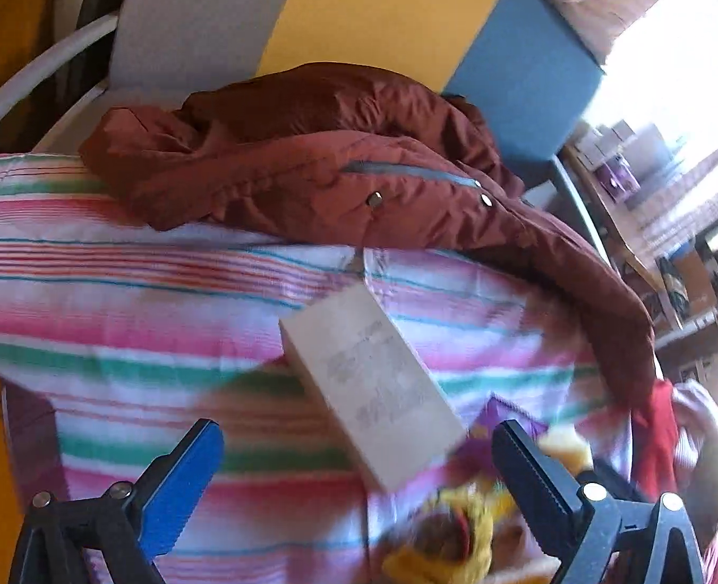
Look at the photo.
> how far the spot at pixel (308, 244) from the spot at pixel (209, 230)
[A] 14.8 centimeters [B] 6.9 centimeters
B
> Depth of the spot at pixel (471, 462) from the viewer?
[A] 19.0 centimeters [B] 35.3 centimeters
A
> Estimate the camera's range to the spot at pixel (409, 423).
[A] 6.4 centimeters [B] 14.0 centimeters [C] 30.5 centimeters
B
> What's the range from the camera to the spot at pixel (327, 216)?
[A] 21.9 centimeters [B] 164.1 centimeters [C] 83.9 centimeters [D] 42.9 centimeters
A
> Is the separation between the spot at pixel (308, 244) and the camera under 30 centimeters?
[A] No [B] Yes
B
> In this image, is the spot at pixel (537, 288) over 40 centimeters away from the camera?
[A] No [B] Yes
A
